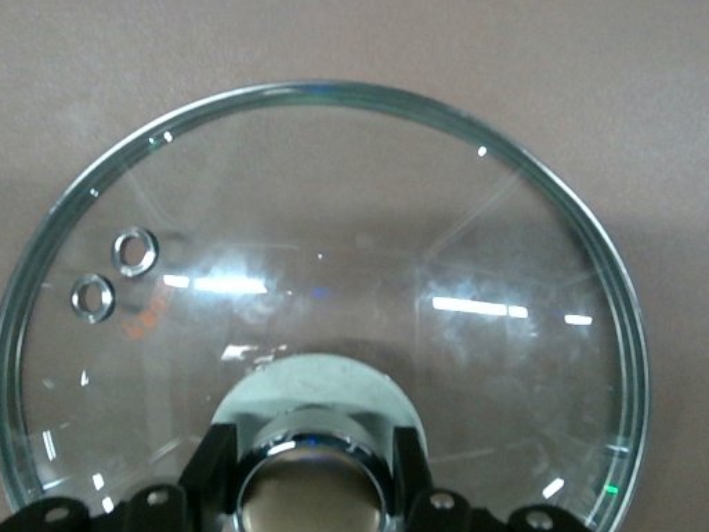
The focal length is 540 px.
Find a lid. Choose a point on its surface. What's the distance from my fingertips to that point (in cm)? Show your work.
Where the fingertips would meet: pixel (313, 473), depth ~ 16.4 cm
Lid: pixel (277, 223), depth ~ 19.3 cm
Ahead = object depth - fingertip depth = 19.3 - 16.4 = 2.9 cm
Right of the fingertips ~ -1.5 cm
Down from the fingertips ~ -8.0 cm
Straight-line distance = sqrt(ahead**2 + right**2 + down**2) = sqrt(2.9**2 + (-1.5)**2 + (-8.0)**2) = 8.6 cm
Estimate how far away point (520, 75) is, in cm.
18.8
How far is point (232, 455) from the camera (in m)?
0.152
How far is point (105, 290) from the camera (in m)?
0.196
